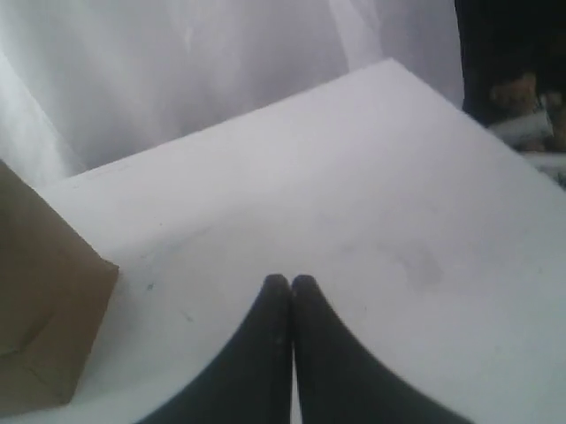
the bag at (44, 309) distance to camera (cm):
33.2
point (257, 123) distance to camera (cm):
65.5
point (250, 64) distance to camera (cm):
72.7
